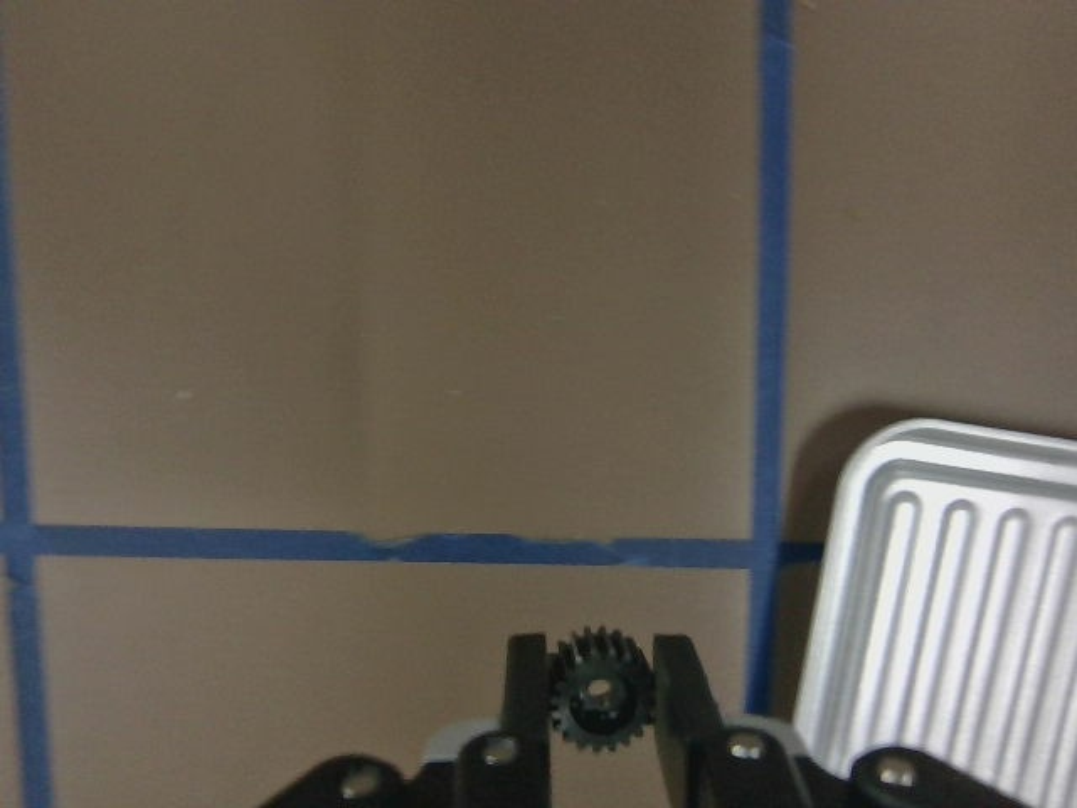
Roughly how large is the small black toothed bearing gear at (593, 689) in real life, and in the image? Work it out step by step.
Real span ~ 1.8 cm
Edges: (551, 689), (652, 689)
Span in pixels = 652 - 551 = 101 px
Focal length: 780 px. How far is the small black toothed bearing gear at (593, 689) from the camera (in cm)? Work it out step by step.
Distance = focal length * real span / span in pixels = 780 * 1.8 / 101 = 13.9 cm
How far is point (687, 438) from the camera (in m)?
0.256
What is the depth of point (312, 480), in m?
0.250
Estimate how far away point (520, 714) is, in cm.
12.3
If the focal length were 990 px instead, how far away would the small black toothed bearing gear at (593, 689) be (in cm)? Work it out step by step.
Distance = focal length * real span / span in pixels = 990 * 1.8 / 101 = 17.6 cm
